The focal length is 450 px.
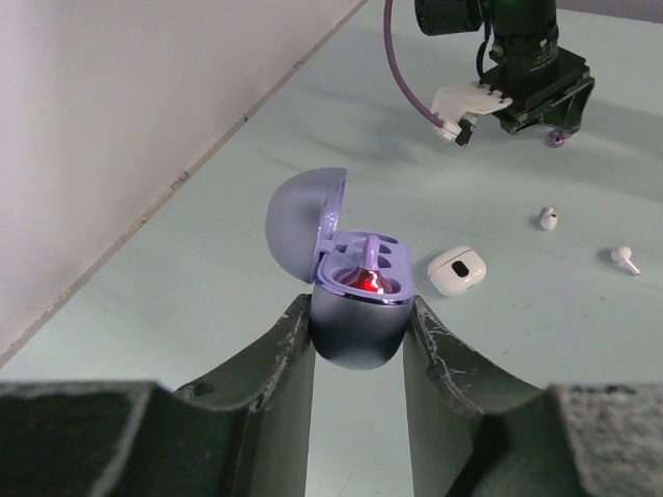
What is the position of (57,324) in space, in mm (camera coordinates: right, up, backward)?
(-309, -86, -529)

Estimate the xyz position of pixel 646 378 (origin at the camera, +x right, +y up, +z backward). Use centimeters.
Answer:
(26.5, -10.9, -35.0)

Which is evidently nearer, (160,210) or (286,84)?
(160,210)

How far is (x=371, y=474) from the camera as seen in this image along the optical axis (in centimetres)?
35.3

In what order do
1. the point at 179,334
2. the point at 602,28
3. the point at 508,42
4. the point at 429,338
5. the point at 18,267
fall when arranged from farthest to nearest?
the point at 602,28, the point at 18,267, the point at 179,334, the point at 508,42, the point at 429,338

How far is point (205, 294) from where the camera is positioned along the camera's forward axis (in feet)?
1.662

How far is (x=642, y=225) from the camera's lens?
0.426 metres

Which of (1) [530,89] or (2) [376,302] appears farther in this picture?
(1) [530,89]

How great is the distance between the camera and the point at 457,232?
47.4cm

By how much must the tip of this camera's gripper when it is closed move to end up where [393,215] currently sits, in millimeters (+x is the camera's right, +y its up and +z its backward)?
(60, 56, -358)

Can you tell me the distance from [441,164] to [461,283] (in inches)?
7.04

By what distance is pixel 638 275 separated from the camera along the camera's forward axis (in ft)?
1.310

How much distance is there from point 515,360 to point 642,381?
10.3 cm

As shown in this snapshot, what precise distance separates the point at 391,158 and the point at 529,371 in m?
0.302

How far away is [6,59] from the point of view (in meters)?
0.440

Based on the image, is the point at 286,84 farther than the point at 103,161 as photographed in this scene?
Yes

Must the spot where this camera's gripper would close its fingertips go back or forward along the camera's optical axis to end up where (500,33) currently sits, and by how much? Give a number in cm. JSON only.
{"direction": "forward", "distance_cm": 24.4}

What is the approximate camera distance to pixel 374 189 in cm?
53.5

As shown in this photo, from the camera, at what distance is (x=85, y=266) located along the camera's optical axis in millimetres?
576

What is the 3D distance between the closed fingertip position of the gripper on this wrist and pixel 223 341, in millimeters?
349

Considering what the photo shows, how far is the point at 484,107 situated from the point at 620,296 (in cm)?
22.2

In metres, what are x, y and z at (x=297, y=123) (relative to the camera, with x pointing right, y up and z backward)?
(-0.046, 0.177, -0.637)

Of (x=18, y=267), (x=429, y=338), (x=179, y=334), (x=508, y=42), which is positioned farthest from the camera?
(x=18, y=267)

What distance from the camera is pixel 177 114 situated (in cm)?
60.1

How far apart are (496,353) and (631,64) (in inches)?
17.76

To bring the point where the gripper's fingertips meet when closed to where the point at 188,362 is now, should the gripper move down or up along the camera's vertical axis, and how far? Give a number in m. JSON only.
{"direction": "down", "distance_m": 0.097}
